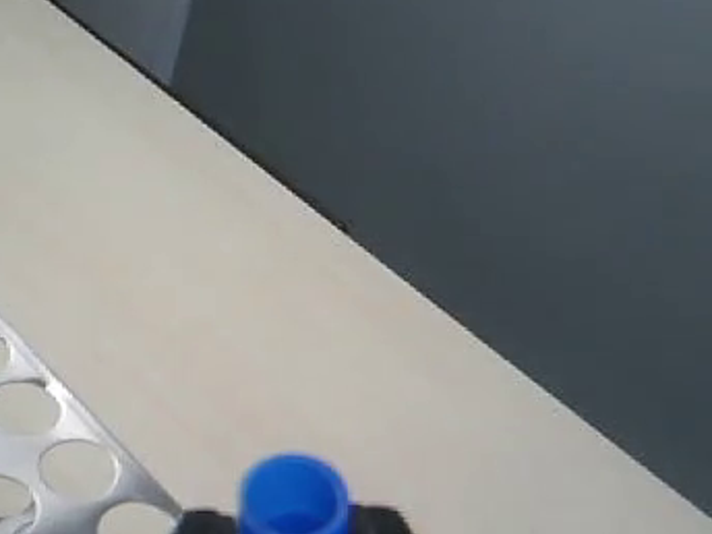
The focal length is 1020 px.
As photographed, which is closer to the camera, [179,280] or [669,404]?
[179,280]

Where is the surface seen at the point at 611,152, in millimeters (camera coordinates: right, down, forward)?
(196, -88, 808)

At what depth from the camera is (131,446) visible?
1.330 feet

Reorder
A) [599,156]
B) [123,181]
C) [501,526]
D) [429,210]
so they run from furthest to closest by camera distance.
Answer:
[429,210]
[599,156]
[123,181]
[501,526]

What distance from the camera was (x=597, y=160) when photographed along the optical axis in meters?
0.816

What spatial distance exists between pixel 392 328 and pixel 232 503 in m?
0.175

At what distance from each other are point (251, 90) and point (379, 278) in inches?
20.90

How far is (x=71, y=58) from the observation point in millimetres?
675

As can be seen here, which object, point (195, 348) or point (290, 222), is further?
point (290, 222)

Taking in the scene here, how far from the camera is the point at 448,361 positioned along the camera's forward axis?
541 mm

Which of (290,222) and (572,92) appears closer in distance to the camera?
(290,222)

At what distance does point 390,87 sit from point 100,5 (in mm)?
459

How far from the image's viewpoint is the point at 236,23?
3.487 ft

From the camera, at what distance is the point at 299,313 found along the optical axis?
527mm

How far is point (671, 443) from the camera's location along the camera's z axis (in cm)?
82.2

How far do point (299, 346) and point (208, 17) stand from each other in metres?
0.677

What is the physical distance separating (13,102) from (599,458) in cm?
38.6

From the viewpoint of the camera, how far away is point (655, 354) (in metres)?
0.817

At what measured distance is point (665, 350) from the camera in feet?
2.654

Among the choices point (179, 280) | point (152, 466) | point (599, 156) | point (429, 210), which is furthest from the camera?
point (429, 210)

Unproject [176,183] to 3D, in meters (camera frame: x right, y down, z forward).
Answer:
(-0.104, -0.049, 0.591)

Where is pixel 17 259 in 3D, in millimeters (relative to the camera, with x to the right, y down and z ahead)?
(-161, -4, 478)

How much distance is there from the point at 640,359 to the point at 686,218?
120mm
